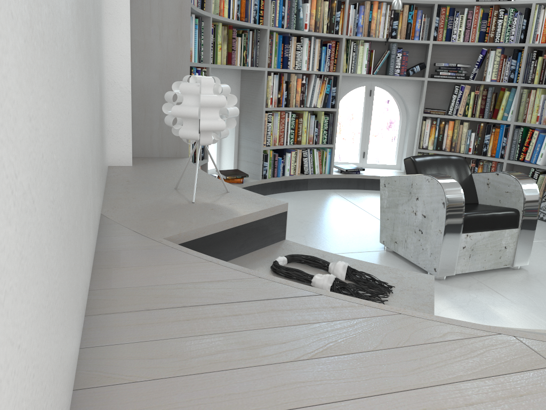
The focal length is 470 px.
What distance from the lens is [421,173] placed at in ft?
11.2

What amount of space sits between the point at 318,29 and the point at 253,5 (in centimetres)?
81

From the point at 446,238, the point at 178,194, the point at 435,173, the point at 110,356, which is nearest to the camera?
the point at 110,356

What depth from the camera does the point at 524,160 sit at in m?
4.78

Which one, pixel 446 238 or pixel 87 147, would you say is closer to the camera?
pixel 87 147

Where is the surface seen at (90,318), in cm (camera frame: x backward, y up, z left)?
(-106, -29, 41)

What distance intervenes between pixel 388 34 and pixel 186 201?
3830 millimetres

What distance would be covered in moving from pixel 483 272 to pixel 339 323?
2519 mm

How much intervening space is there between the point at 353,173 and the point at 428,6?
77.3 inches

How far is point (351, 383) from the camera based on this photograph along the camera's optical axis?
0.89 meters

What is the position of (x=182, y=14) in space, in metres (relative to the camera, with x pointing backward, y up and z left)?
(-2.78, 1.04, 0.53)

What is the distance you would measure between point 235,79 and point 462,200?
2.63 m

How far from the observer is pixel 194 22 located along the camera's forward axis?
11.4ft

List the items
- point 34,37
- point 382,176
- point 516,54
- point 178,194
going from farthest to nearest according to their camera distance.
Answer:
1. point 516,54
2. point 382,176
3. point 178,194
4. point 34,37

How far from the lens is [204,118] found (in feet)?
6.40

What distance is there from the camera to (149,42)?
9.09 feet

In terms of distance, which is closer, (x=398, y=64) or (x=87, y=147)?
(x=87, y=147)

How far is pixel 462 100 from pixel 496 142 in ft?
1.86

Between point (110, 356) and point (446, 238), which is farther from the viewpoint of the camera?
point (446, 238)

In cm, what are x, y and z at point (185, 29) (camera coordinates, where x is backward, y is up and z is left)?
(-280, 96, 52)

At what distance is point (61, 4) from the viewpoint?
76 centimetres

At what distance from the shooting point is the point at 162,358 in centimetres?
93

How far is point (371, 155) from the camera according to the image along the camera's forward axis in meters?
32.3
